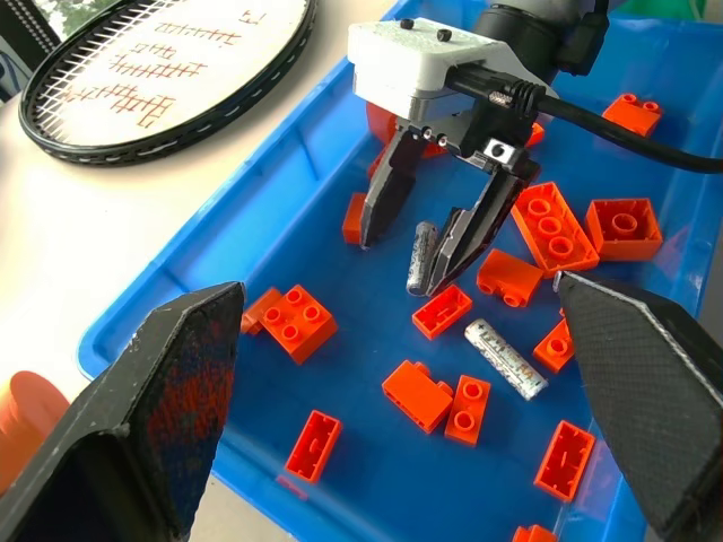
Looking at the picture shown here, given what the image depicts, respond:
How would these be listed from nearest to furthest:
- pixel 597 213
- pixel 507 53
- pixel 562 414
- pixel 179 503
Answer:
pixel 179 503
pixel 507 53
pixel 562 414
pixel 597 213

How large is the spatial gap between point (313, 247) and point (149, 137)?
0.18 meters

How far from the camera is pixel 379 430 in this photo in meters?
0.22

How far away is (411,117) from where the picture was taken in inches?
6.39

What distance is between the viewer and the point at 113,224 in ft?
1.13

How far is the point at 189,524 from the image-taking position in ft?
0.23

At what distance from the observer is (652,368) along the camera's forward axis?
0.07 meters

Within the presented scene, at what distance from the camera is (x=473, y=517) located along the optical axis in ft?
0.63

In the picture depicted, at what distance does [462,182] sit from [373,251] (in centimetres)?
7.8

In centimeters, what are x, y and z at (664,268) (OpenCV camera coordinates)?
(14.3, -0.2, 21.1)

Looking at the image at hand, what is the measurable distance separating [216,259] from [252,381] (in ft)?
0.23

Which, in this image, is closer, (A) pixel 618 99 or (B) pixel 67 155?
(A) pixel 618 99

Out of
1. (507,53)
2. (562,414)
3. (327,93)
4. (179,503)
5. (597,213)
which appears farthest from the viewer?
(327,93)

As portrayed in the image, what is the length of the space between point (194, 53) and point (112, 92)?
0.09m

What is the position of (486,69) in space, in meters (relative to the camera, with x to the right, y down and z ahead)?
(0.043, -0.071, 0.156)

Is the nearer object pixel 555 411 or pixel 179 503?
pixel 179 503

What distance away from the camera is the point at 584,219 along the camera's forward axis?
26.4 centimetres

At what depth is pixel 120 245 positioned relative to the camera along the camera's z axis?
329 millimetres

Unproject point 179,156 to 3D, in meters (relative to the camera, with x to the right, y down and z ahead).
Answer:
(-0.155, -0.097, 0.376)

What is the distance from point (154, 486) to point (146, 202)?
0.33 metres

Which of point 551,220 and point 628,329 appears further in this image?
point 551,220

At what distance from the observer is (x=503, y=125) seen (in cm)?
19.6

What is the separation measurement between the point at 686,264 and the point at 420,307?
125 millimetres
